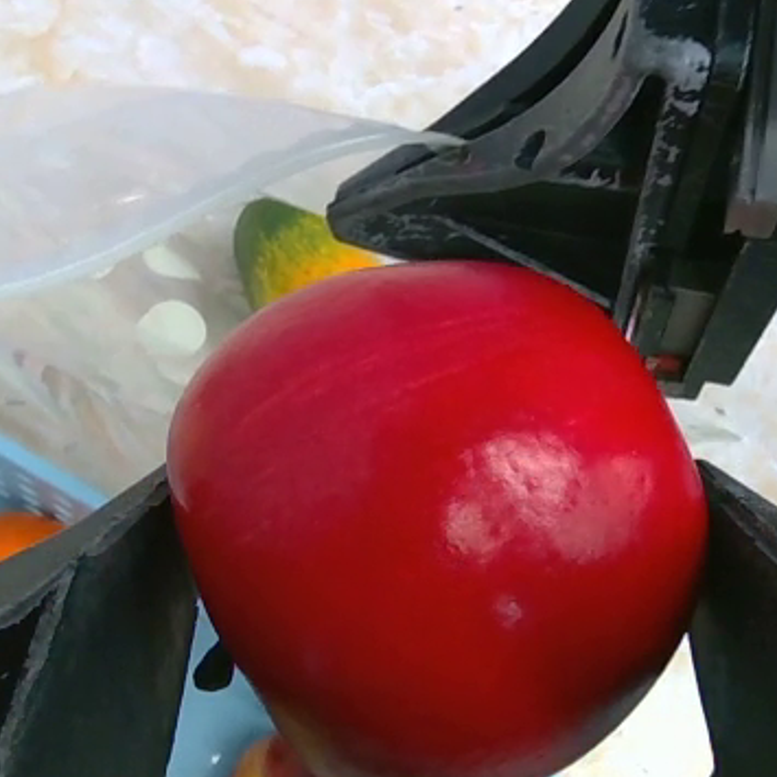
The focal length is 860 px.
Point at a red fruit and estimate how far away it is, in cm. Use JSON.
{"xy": [436, 486], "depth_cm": 10.0}
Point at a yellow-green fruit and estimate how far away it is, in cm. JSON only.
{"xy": [285, 246], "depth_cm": 34.6}
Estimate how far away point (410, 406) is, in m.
0.103
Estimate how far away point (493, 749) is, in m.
0.104
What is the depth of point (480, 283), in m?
0.118
